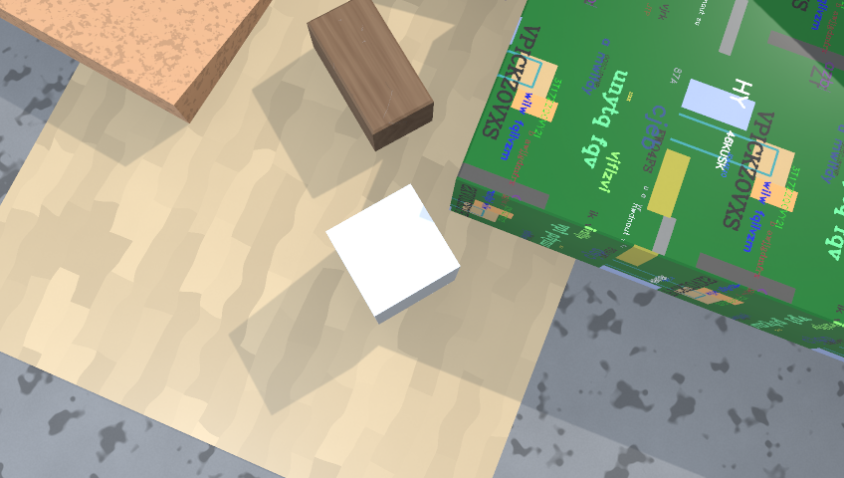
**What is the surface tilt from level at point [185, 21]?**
Approximately 10°.

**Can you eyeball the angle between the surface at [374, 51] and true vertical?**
Approximately 90°.

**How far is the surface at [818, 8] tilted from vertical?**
Approximately 90°.

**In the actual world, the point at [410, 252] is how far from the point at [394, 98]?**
Approximately 69 millimetres.

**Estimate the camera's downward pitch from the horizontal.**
Approximately 79°.

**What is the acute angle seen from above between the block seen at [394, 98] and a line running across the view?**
Approximately 60°.

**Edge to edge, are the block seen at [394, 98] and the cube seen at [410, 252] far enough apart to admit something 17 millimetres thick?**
Yes.

